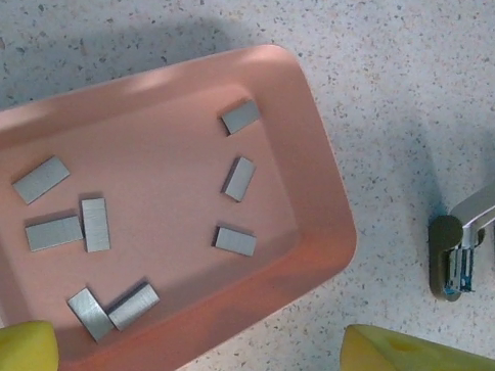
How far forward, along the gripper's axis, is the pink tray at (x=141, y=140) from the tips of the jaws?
around 14 cm
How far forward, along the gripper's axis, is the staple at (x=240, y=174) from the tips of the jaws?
around 15 cm
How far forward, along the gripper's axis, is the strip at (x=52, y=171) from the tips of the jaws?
around 11 cm
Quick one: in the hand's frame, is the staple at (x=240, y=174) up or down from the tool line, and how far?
down: 2 cm
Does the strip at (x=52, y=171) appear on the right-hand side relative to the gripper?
no
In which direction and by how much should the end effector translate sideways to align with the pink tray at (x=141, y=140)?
left: 3 cm
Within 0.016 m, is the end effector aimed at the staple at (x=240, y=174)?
no
